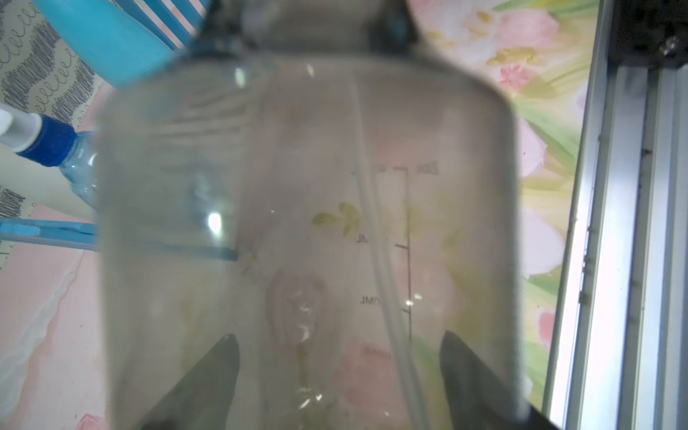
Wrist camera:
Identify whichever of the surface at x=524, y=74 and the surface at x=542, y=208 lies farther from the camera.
The surface at x=524, y=74
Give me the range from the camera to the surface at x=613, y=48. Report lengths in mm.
237 mm
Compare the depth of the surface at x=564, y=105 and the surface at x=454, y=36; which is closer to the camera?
The surface at x=564, y=105
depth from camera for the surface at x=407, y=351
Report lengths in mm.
83 mm
